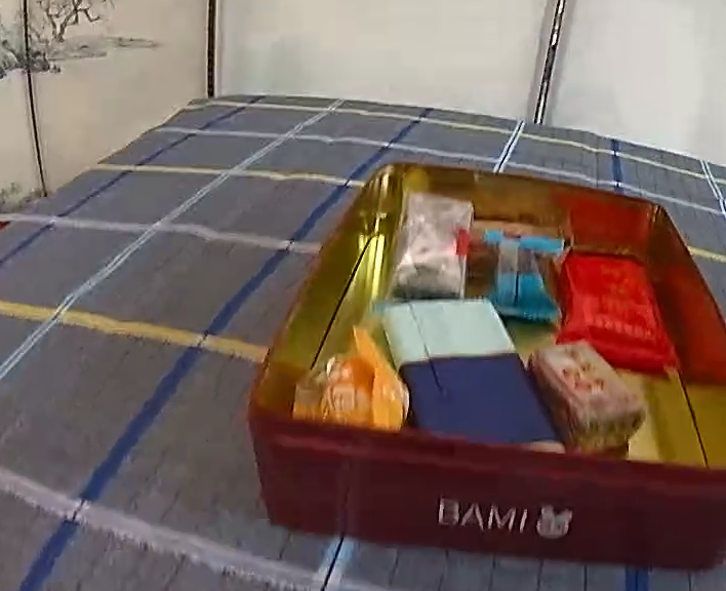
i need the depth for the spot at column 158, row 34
37.4 in.
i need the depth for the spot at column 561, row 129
26.5 in.
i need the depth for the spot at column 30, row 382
11.3 in.
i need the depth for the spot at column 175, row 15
36.2 in.
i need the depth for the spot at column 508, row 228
14.7 in.
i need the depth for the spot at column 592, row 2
28.8 in.
